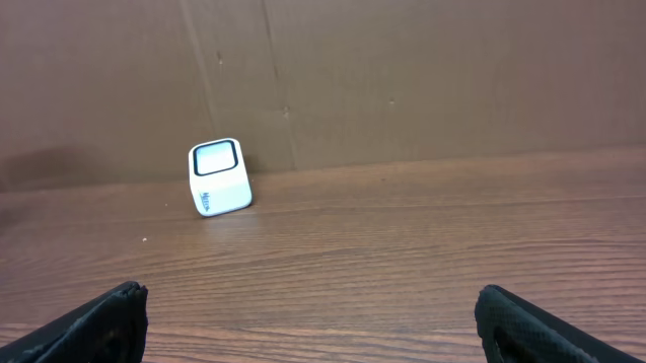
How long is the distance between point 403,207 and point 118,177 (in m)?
0.639

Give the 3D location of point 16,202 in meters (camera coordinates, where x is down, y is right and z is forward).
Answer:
(0.046, -0.684, 0.721)

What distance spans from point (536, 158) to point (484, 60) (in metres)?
0.189

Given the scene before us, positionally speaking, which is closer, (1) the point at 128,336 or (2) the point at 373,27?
(1) the point at 128,336

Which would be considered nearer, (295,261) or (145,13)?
(295,261)

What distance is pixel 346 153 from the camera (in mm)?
629

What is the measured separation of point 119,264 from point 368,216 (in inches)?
13.88

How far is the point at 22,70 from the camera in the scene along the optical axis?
0.653 meters

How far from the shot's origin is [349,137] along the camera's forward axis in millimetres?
614

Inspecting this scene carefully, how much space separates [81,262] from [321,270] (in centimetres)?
35.5

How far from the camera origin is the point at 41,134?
28.20 inches

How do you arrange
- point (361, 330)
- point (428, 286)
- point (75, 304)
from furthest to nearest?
point (75, 304)
point (428, 286)
point (361, 330)

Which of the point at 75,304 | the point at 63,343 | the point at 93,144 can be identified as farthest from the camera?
the point at 93,144

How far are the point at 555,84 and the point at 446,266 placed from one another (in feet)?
1.251

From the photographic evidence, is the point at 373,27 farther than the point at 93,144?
No

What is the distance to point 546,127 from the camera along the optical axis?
0.555m

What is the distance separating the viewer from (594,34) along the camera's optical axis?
48.9cm

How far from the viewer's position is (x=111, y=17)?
580 mm

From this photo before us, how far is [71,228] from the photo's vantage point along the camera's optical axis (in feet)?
1.849

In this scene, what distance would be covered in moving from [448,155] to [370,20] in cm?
27.1

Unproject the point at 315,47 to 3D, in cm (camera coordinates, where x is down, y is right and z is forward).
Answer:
(-22.6, -1.2, 55.2)

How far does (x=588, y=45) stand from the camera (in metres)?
0.496

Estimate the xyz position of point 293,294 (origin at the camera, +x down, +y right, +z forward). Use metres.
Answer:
(0.121, -0.031, 0.352)
